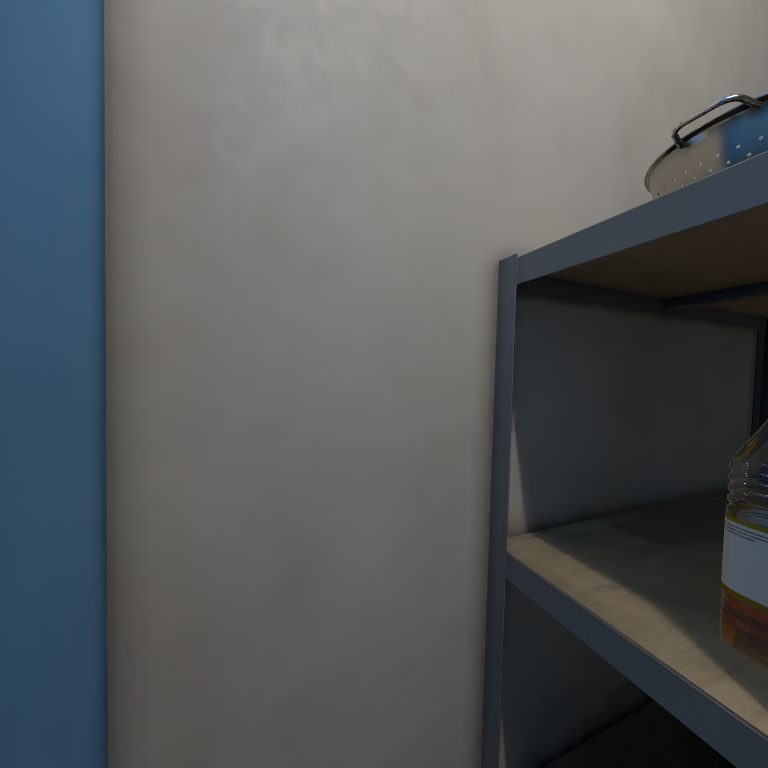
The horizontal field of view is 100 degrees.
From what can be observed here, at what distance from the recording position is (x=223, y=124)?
0.360m

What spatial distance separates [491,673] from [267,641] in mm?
369

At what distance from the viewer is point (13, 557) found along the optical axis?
0.203 m

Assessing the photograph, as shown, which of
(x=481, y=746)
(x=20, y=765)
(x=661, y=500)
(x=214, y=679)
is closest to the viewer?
(x=20, y=765)

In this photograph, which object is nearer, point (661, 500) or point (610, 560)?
point (610, 560)

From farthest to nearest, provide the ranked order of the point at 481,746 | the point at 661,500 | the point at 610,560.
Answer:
the point at 661,500 > the point at 481,746 > the point at 610,560

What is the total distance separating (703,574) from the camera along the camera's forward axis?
0.447 m

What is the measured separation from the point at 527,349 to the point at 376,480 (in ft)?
1.093

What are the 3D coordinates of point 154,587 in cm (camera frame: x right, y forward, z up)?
(-25.2, 35.2, -22.4)

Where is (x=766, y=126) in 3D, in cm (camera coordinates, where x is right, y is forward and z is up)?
(41.1, 34.5, 27.7)

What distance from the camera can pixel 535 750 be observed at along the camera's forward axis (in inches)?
23.24

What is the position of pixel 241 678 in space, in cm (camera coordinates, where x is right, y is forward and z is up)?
(-17.3, 39.1, -35.9)

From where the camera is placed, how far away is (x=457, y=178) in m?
0.478

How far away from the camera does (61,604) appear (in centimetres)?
25.5

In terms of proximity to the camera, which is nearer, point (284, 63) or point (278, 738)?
point (284, 63)

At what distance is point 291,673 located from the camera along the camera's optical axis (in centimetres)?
41.4

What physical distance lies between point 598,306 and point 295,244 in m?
0.558

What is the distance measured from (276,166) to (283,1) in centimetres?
19.2

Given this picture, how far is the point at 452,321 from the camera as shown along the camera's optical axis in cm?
48.5

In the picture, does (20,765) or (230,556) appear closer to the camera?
(20,765)

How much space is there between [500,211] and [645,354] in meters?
0.446

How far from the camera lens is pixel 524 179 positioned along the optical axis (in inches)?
20.74

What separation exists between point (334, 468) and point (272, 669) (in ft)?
0.852
